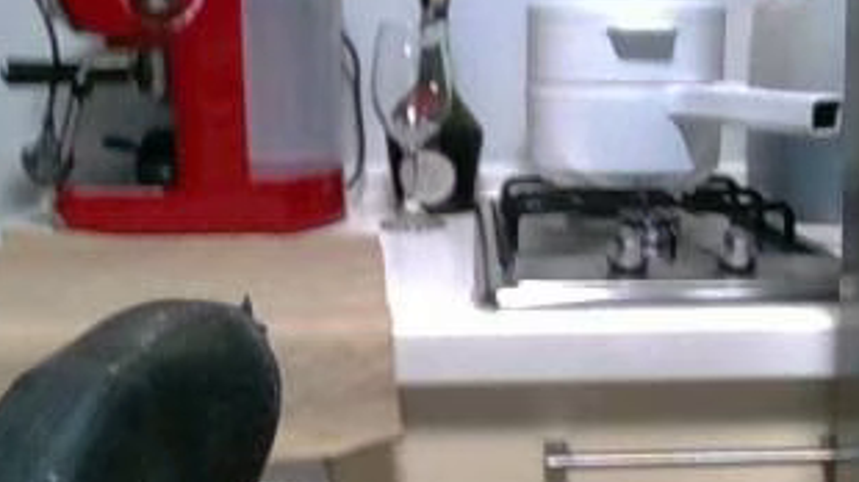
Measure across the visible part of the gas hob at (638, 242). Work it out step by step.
Real size ~ 25.0 cm
Edge pixels: (480, 242), (802, 242)
Apparent size = 802 - 480 = 322 px
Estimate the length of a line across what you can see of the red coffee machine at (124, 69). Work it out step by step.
Real size ~ 29.9 cm
Edge pixels: (4, 69), (339, 69)
Apparent size = 339 - 4 = 335 px
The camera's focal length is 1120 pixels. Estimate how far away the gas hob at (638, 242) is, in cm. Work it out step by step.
Depth = focal length * real size / apparent size = 1120 * 25.0 / 322 = 87.0 cm
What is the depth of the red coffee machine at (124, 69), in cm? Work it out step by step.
Depth = focal length * real size / apparent size = 1120 * 29.9 / 335 = 100.0 cm
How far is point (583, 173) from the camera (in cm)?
94.0
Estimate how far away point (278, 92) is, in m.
0.946
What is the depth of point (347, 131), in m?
1.114
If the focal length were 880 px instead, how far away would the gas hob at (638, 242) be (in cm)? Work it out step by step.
Depth = focal length * real size / apparent size = 880 * 25.0 / 322 = 68.3 cm
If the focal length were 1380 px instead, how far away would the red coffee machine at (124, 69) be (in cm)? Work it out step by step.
Depth = focal length * real size / apparent size = 1380 * 29.9 / 335 = 123.2 cm
